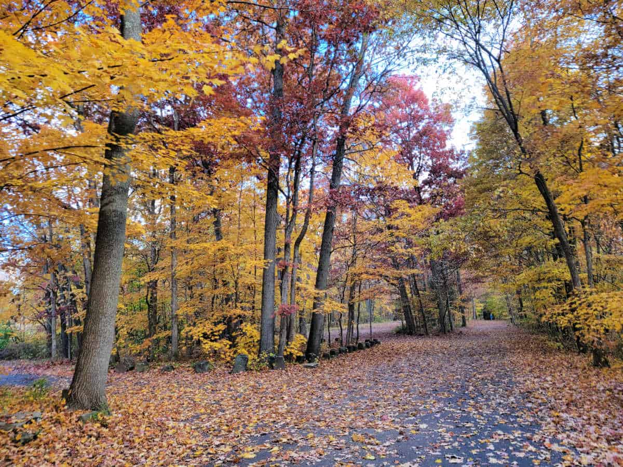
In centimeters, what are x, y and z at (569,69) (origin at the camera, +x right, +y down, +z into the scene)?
(549, -349, 652)

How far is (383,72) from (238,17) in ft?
19.2

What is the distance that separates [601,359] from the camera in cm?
766

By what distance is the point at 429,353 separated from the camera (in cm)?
1166

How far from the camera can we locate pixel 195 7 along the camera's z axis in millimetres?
5195

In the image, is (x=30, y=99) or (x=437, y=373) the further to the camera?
(x=437, y=373)

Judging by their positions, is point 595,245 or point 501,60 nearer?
point 501,60

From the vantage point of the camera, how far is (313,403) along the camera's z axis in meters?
5.88

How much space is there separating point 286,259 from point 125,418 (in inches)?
226

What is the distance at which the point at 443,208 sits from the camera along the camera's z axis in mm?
17938

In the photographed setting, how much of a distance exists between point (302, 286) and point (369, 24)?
896 centimetres

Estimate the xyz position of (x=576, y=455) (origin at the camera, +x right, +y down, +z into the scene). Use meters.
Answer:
(2.98, 2.51, 3.46)

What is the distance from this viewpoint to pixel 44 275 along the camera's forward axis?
16469 millimetres

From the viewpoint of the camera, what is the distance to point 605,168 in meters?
5.39

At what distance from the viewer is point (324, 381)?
7.68 m

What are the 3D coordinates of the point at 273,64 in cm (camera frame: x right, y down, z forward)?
(-50, -223, 405)

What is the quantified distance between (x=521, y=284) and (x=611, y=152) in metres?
6.01

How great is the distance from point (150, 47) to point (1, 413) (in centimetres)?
505

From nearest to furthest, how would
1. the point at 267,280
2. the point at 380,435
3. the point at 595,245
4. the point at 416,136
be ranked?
1. the point at 380,435
2. the point at 267,280
3. the point at 595,245
4. the point at 416,136

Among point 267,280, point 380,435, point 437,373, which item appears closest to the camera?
point 380,435

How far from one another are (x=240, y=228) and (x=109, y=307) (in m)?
6.93

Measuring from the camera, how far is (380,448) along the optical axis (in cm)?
384

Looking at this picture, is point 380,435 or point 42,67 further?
point 380,435
